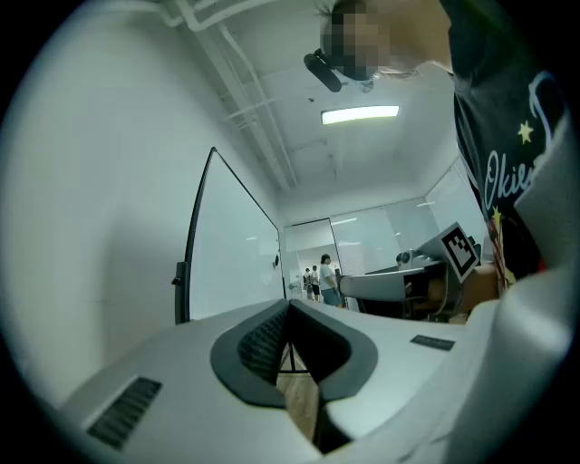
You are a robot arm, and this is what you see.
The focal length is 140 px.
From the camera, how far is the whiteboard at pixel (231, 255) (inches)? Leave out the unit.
23.5

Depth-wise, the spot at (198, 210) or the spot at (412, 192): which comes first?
spot at (198, 210)

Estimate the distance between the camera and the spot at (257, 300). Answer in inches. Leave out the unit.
29.7

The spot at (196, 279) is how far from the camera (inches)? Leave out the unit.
14.5

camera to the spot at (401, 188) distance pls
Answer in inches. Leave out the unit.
97.4

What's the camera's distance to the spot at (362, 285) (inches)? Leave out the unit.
5.3

